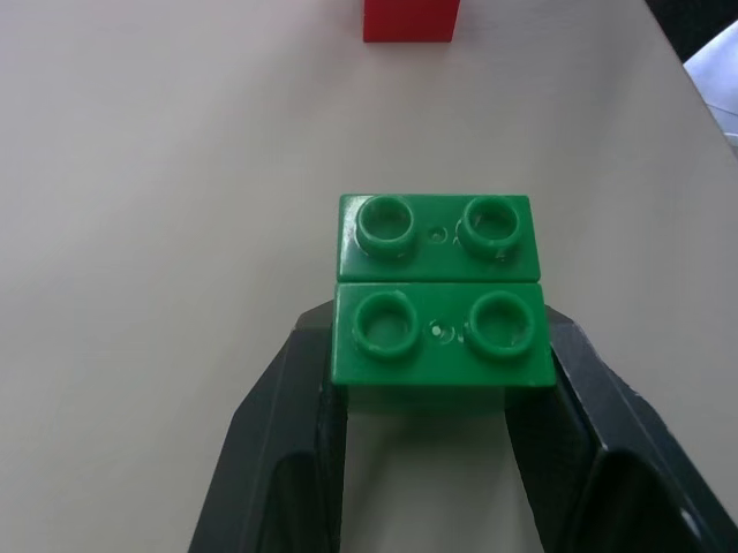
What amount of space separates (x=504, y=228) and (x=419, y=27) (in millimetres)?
111

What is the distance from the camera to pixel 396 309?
7.1cm

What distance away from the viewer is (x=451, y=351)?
0.234 ft

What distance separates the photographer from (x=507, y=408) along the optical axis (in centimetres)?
8.6

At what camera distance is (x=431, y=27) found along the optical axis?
0.157 m

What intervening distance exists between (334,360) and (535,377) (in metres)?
0.031

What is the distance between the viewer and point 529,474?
0.259ft

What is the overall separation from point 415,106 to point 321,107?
0.030m

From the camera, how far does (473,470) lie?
0.091 m

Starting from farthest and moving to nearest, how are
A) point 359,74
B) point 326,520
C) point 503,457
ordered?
point 359,74, point 503,457, point 326,520

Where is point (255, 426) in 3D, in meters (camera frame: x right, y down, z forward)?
(-0.016, 0.021, 0.063)

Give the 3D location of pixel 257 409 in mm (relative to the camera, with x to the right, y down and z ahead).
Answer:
(-16, 19, 66)

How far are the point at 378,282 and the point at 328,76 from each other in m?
0.106

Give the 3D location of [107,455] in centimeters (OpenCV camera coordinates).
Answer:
(-5.5, 3.8, 9.5)

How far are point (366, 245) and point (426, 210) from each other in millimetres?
13

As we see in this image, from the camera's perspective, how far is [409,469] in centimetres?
9.2

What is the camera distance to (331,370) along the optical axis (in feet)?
0.229

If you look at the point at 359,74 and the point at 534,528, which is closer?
the point at 534,528

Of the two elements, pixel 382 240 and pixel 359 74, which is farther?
pixel 359 74

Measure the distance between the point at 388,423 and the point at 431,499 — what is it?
0.055 feet

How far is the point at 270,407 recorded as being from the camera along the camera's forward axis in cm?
6.5

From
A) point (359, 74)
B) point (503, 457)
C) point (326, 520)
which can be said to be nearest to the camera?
point (326, 520)

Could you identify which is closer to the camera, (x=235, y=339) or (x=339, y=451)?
(x=339, y=451)
